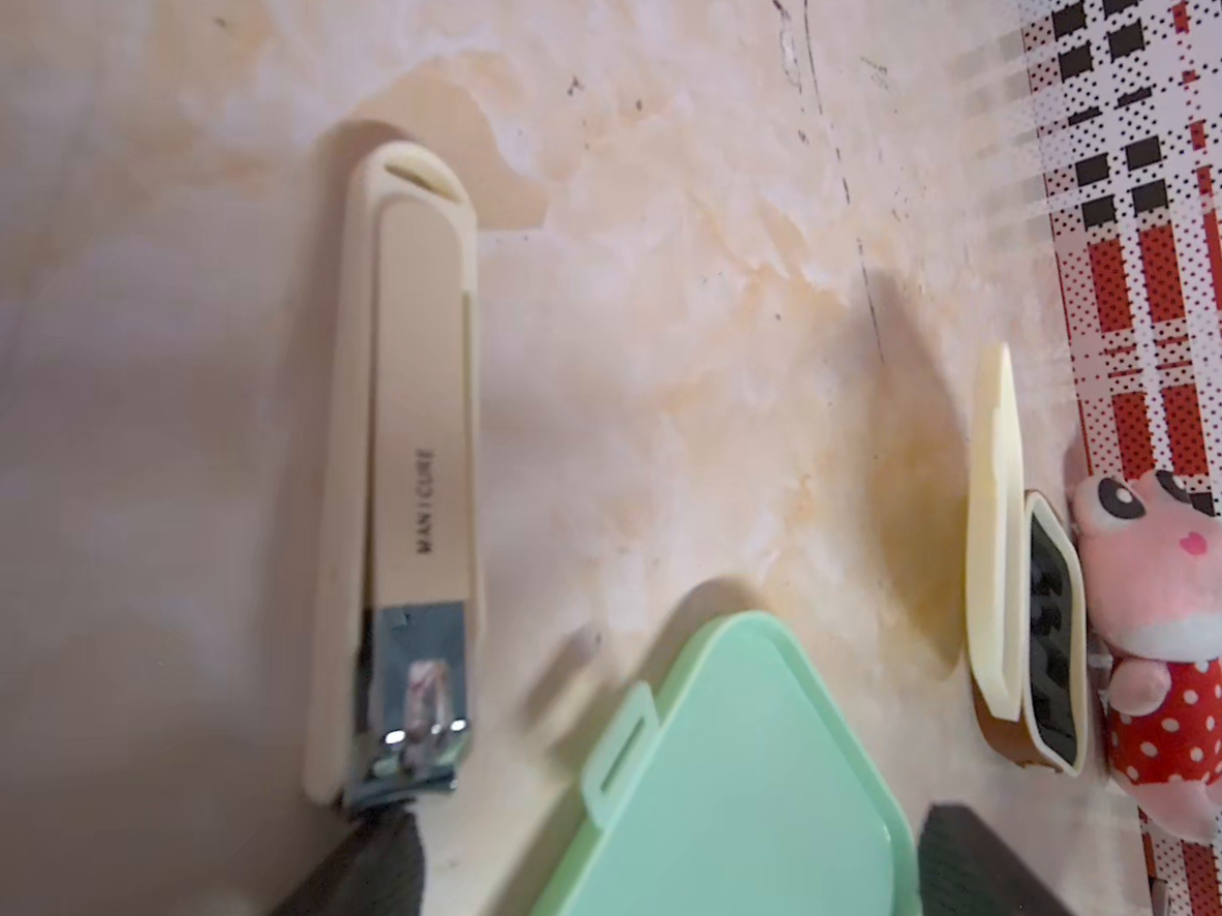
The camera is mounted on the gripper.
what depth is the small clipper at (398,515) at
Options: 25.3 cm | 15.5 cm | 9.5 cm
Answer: 9.5 cm
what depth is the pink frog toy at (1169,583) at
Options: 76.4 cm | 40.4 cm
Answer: 40.4 cm
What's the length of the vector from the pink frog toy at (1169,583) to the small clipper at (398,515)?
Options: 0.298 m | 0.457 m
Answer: 0.457 m
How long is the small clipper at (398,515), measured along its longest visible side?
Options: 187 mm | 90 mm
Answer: 90 mm
